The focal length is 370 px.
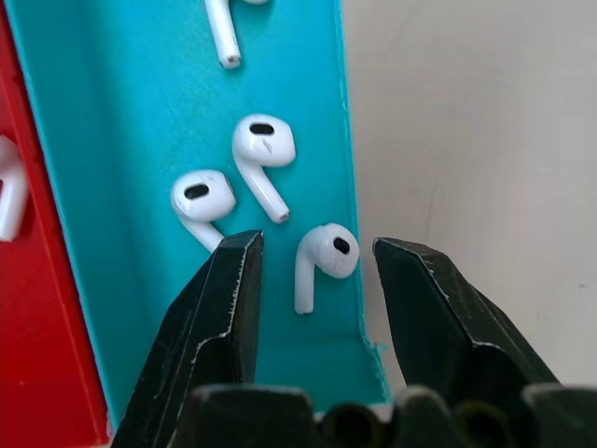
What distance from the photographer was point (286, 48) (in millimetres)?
111

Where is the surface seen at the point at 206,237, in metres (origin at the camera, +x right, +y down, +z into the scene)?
(-0.028, 0.005, 0.114)

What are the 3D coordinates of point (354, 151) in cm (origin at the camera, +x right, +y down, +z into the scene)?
(1.7, -2.0, 10.8)

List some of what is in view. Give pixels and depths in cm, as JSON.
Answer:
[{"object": "earbuds", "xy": [319, 260], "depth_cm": 11.1}]

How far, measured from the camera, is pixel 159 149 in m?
0.12

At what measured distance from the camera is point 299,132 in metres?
0.12

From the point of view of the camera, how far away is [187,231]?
0.386 feet

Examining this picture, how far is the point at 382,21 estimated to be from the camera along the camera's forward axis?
104 mm

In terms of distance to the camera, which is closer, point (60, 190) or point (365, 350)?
point (60, 190)

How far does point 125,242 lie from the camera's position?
0.11 metres

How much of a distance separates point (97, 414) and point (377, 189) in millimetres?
103

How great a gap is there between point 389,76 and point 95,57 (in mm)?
87

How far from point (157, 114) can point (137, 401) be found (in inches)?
3.37

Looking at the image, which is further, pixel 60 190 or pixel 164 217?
pixel 164 217

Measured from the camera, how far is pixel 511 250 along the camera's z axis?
0.12m

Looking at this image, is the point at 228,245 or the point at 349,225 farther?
the point at 349,225

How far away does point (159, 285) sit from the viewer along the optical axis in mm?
121
